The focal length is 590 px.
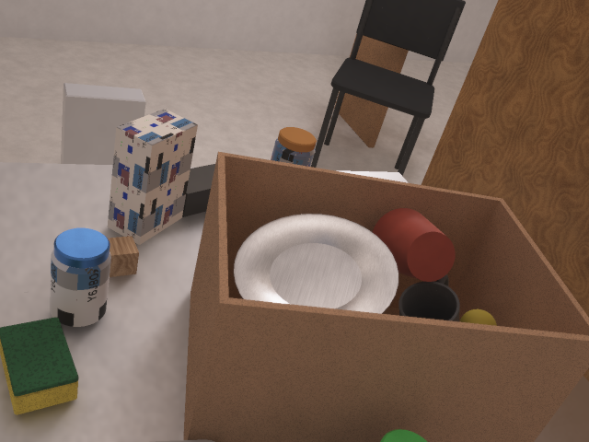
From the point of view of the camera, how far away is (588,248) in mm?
956

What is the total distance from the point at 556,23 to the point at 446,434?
0.73 metres

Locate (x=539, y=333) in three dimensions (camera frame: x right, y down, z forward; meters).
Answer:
(0.233, 0.107, 0.560)

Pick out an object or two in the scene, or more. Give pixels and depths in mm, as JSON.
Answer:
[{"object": "block", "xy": [123, 256], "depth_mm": 793}, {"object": "sponge", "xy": [37, 365], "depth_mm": 620}, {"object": "plate", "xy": [317, 264], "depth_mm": 675}, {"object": "jar", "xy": [79, 276], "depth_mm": 670}]

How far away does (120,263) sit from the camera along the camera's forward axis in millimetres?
797

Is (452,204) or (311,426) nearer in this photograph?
(311,426)

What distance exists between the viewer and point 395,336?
0.54 metres

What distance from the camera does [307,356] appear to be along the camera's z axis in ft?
1.76

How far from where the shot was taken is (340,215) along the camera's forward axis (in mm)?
763

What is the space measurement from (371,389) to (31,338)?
36.6cm

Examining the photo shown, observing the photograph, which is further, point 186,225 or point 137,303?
point 186,225

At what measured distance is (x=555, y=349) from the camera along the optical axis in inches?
22.49

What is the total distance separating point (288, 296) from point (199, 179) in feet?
1.31

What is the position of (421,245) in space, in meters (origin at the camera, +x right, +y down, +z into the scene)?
(0.145, 0.028, 0.675)

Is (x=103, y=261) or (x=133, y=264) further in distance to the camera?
(x=133, y=264)

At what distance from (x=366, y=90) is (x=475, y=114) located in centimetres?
134.1

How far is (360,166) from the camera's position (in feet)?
9.65

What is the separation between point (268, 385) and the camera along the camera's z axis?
0.55m
